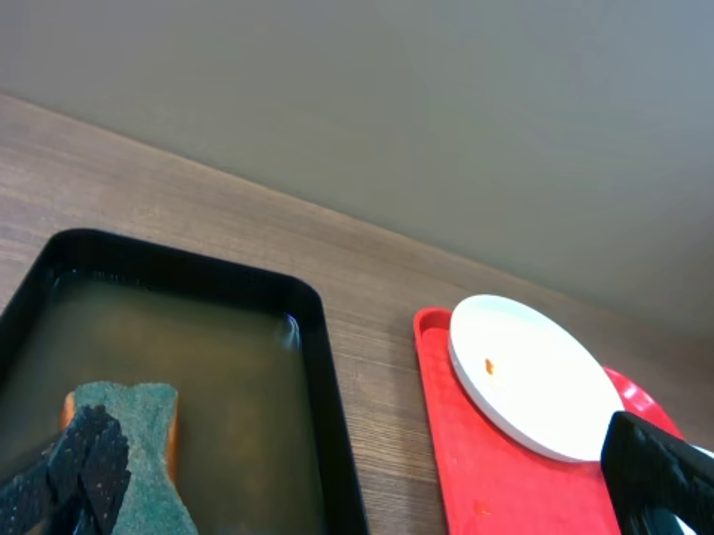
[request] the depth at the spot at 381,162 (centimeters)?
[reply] 59.8
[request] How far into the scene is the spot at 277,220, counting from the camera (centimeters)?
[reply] 53.0
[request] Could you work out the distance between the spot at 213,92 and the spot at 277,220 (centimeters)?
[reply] 15.9
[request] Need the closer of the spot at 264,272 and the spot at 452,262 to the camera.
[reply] spot at 264,272
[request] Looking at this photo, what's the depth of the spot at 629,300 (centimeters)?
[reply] 76.6
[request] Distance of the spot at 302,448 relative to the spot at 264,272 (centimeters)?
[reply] 13.0
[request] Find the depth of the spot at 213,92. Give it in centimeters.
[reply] 53.5
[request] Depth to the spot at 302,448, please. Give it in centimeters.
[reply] 29.2
